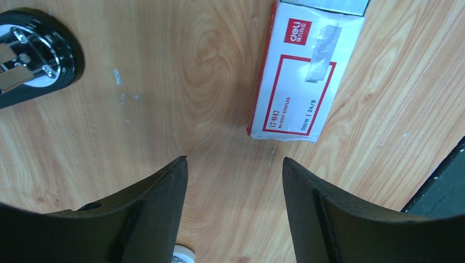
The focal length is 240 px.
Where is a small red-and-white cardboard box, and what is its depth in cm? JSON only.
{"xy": [313, 34], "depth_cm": 10.2}
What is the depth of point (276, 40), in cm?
10.4
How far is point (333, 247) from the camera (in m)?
0.073
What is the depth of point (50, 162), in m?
0.155
